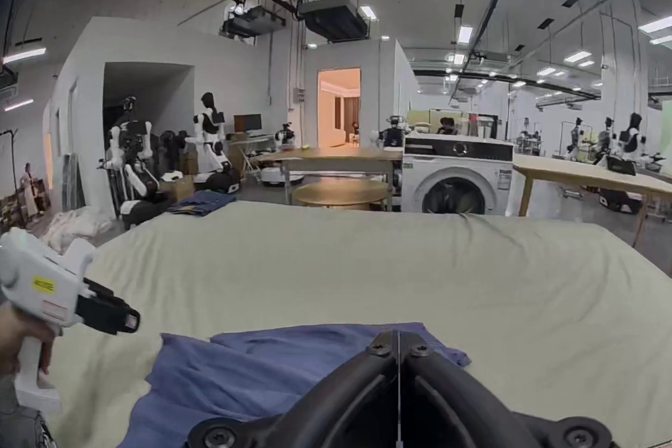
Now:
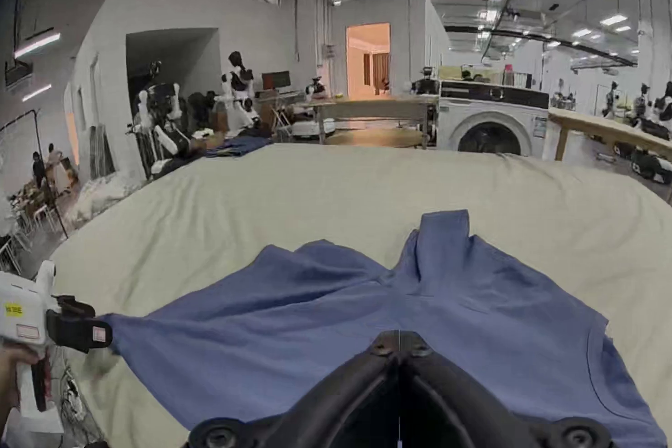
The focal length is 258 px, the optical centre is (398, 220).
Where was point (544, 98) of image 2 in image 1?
[507, 149]
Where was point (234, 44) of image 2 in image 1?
[208, 84]
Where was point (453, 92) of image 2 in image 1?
[417, 148]
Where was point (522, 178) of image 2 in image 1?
[484, 243]
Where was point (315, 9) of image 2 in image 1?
[289, 52]
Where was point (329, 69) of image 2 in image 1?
[300, 113]
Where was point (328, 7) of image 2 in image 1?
[301, 51]
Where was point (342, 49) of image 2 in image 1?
[313, 93]
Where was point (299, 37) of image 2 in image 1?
[272, 80]
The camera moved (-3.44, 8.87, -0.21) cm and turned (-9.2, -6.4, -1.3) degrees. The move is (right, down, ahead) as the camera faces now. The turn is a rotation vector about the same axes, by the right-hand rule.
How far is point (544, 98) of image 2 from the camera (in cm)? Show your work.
In image 1: (507, 149)
Lens distortion: too large to triangulate
Estimated depth ≈ 109.0 cm
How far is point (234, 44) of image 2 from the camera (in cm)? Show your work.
In image 1: (208, 84)
Lens distortion: too large to triangulate
Estimated depth ≈ 357.2 cm
